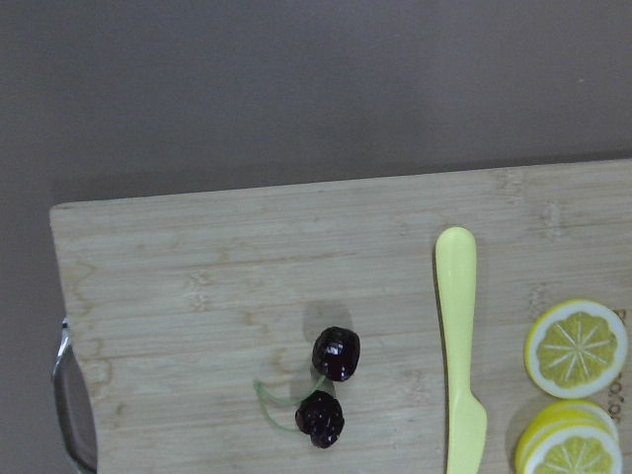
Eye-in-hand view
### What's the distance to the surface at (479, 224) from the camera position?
Close to 244 millimetres.

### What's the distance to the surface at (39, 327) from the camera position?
Close to 260 millimetres.

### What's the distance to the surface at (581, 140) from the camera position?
Close to 255 millimetres.

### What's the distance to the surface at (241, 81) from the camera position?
Close to 243 millimetres.

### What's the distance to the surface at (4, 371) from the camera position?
Close to 263 millimetres.

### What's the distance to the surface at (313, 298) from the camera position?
Close to 247 millimetres.

